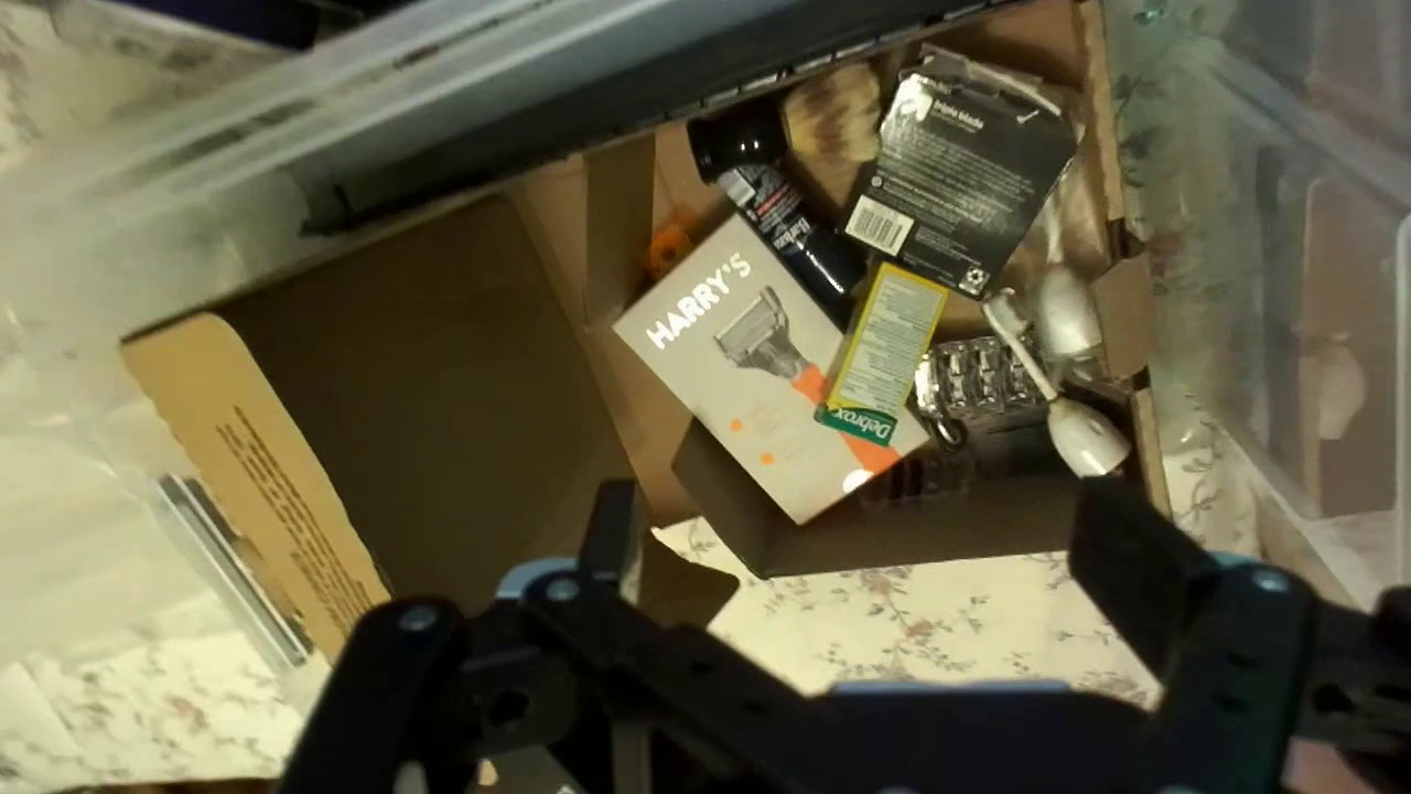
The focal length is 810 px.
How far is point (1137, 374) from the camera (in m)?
0.401
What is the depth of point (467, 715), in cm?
11.2
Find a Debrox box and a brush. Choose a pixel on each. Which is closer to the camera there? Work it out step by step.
Debrox box: at (889, 342), depth ≈ 47.6 cm
Brush: at (837, 110), depth ≈ 42.7 cm
Depths: 42.7 < 47.6
Answer: brush
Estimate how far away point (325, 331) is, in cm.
35.9
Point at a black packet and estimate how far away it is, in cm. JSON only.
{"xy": [966, 165], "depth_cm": 43.2}
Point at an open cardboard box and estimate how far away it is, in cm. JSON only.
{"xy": [936, 528], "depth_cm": 49.9}
